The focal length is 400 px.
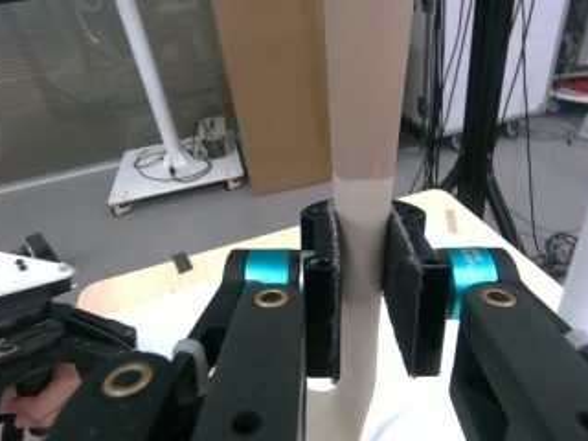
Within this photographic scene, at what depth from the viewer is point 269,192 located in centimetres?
196.1

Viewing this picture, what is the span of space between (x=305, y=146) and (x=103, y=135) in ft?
4.074

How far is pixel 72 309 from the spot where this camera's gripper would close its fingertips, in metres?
0.277

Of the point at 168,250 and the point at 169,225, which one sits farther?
the point at 169,225

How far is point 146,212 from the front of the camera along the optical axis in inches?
77.76

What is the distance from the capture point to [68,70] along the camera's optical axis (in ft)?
7.080

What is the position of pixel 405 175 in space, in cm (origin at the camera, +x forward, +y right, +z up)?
(195.7, 55.5, 22.4)

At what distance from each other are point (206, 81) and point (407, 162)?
120.6 centimetres

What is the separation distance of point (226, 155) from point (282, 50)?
70.2 cm

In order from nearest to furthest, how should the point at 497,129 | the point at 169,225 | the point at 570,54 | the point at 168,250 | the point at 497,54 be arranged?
the point at 497,54, the point at 497,129, the point at 168,250, the point at 169,225, the point at 570,54

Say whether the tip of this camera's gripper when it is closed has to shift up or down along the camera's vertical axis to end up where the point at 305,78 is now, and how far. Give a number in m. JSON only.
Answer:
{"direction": "up", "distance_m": 0.622}

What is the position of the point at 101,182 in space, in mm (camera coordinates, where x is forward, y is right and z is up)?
(2322, -1082, 214)

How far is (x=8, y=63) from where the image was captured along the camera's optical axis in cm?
209.7

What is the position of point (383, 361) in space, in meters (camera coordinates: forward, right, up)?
(0.398, 0.090, -0.142)

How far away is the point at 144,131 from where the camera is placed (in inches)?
93.81

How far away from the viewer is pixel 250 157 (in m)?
1.855

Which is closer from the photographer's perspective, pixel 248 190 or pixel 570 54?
pixel 248 190

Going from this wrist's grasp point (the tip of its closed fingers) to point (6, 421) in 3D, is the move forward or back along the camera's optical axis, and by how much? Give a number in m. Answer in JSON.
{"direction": "forward", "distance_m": 0.190}

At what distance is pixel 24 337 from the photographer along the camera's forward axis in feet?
0.929

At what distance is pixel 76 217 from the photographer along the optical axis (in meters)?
2.033

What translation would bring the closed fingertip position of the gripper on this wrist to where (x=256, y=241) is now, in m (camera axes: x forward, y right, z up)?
(0.516, -0.073, -0.026)

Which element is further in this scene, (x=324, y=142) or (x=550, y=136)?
(x=550, y=136)

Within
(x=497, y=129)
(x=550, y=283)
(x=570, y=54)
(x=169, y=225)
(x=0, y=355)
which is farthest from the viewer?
(x=570, y=54)

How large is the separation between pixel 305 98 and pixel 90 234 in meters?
1.159

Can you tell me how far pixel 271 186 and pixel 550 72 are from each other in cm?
173.1

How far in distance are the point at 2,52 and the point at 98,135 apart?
55.8 cm

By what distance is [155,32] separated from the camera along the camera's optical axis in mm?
2108
